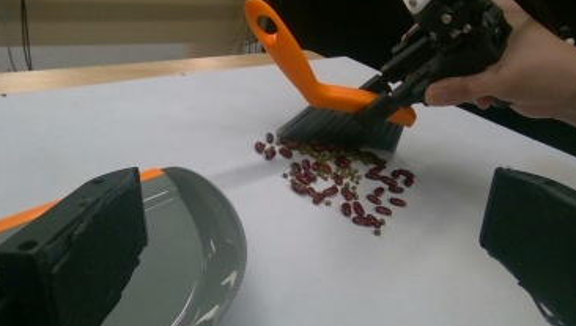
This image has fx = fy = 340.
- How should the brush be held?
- Grip it firmly by the orange handle, keeping the bristles free to sweep.
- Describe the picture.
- A gripper near a person's hand holds an orange-handled brush over scattered dark red beans and small greenish bits on a white table, with a grey, orange-edged object at the left.
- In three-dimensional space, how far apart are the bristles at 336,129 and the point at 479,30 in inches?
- 6.2 in
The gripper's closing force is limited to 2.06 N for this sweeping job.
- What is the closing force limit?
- 2.06 N
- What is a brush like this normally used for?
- Sweeping up small debris
